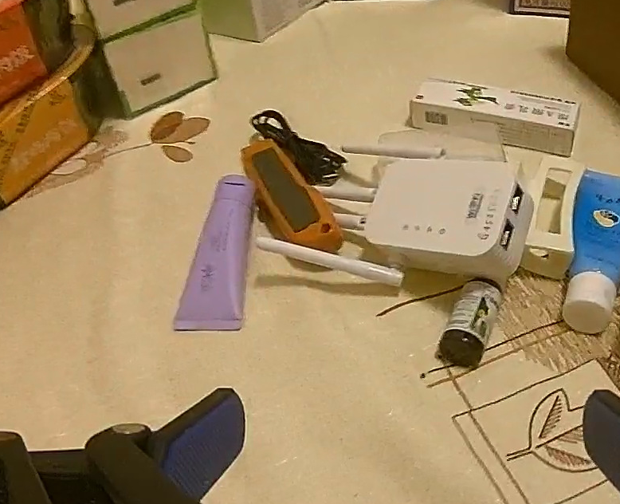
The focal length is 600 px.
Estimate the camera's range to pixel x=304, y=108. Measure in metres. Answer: ~0.497 metres
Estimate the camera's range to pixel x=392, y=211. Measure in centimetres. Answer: ~33.5 centimetres
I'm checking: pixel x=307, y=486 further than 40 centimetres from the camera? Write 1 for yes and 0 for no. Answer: 0
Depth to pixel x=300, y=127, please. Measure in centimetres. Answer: ~47.9 centimetres
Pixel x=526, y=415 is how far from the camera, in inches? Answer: ~10.9 inches
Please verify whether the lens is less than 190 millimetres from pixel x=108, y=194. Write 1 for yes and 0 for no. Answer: 0
